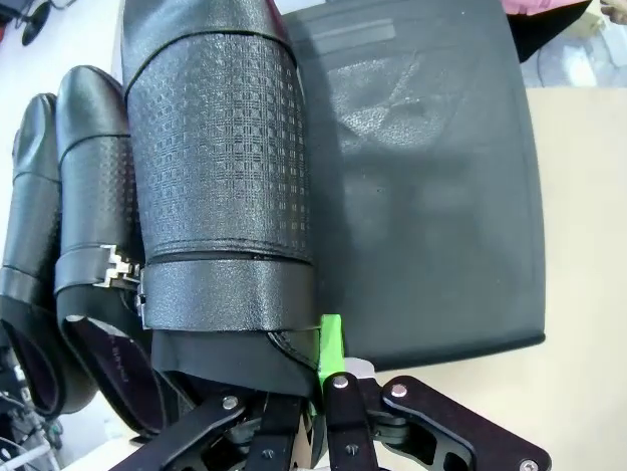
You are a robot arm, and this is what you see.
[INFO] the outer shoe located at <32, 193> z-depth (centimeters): 21.9
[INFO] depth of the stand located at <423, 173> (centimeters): 21.7
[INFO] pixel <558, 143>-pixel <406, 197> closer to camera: pixel <406, 197>
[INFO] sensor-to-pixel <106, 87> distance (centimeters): 20.9
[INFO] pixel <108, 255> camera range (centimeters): 18.2
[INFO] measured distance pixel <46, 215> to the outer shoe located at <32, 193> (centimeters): 2.3
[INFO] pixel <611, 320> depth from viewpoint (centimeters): 25.7
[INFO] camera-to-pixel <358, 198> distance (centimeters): 22.9
